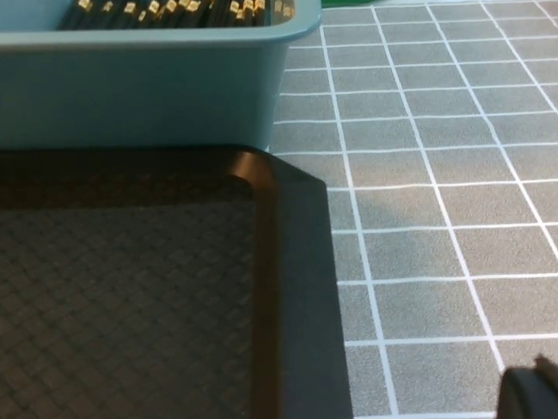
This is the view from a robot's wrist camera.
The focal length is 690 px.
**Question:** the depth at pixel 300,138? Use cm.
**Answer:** approximately 46.5 cm

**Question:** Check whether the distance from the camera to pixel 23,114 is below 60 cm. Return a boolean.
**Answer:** true

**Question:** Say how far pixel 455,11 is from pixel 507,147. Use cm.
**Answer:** approximately 22.8 cm

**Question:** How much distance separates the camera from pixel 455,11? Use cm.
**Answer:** approximately 63.1 cm

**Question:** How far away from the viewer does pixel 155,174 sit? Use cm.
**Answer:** approximately 41.4 cm

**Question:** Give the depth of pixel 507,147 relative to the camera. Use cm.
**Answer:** approximately 45.0 cm

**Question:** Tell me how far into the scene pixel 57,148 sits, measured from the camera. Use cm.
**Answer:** approximately 43.0 cm

